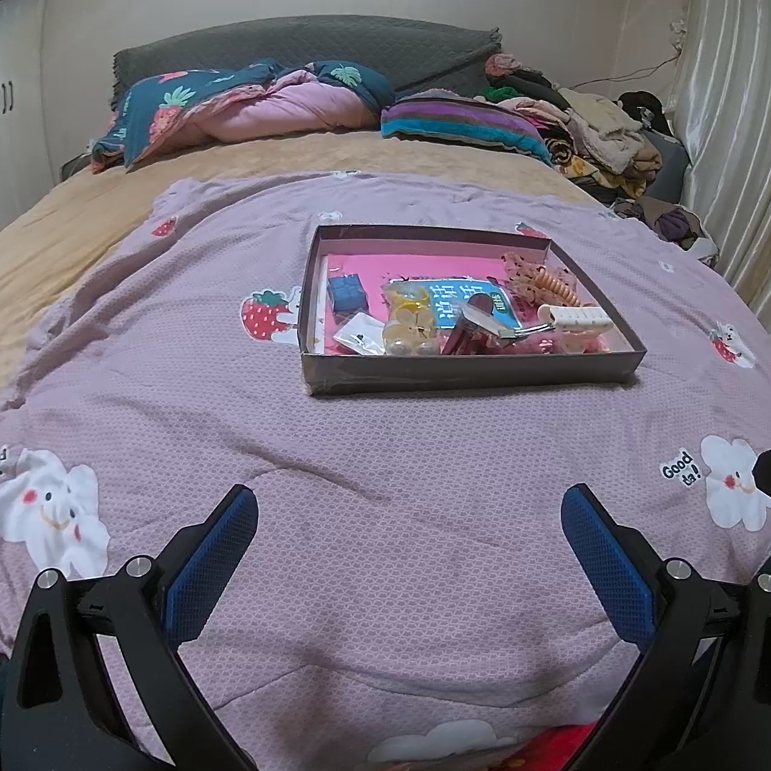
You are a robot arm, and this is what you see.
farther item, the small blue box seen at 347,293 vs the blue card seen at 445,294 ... blue card
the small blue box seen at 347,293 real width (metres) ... 0.032
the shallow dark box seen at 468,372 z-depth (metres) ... 0.272
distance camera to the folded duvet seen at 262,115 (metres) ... 0.915
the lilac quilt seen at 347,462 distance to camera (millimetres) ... 232
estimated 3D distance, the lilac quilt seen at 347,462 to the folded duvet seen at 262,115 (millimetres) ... 1236
